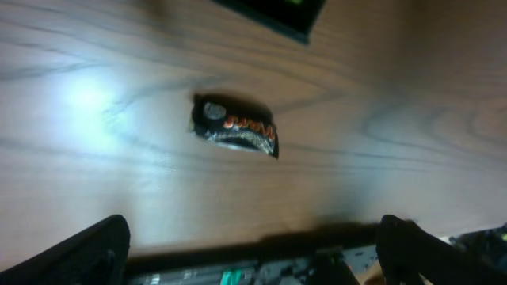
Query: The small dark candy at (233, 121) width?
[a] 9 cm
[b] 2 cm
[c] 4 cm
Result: c
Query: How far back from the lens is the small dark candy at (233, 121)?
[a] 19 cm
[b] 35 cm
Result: a
